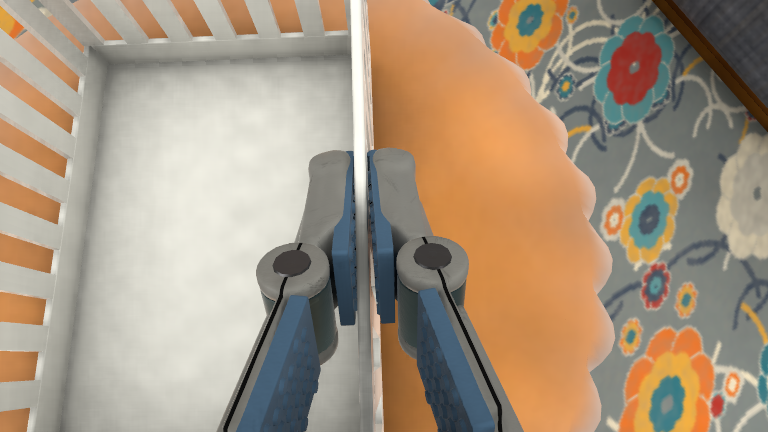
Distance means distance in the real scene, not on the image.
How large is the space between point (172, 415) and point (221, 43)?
174mm

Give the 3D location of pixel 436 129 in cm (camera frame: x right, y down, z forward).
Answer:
(2.7, -4.5, 25.6)

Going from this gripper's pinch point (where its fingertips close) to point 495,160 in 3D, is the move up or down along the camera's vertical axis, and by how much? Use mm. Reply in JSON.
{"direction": "up", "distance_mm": 28}

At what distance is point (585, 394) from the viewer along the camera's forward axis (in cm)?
23.6

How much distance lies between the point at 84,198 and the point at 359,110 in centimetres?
17.0

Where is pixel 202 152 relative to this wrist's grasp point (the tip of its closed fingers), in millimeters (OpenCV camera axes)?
(-84, -31, 108)

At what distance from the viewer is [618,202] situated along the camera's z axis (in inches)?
28.59

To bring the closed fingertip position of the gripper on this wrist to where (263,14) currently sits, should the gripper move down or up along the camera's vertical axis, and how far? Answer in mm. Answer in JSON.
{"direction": "up", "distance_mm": 91}

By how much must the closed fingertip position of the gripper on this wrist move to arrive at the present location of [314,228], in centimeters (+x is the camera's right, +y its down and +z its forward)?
(-1.0, 0.4, -2.4)

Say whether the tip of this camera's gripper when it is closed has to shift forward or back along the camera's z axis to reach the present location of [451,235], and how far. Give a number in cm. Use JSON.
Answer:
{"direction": "forward", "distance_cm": 10.3}

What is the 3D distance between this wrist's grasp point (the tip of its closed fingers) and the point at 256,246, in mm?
110

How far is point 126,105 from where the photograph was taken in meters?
0.252

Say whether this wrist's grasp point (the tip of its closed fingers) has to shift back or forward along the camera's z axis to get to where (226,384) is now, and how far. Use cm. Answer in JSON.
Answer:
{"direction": "forward", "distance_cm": 7.8}

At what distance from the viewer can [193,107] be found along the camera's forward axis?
25.1 cm

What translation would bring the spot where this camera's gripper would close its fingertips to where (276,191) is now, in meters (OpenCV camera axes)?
(-0.046, -0.011, 0.102)

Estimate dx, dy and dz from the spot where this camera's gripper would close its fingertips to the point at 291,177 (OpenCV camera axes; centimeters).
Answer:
(-3.9, -1.8, 10.4)

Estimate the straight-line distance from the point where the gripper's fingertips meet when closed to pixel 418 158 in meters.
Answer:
0.120

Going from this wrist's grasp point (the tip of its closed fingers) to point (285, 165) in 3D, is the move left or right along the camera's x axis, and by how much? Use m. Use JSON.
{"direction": "left", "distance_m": 0.043}

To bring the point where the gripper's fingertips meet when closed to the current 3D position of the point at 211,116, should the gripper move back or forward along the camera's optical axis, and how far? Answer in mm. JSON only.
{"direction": "forward", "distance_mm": 113}

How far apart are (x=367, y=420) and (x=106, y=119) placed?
21.7cm
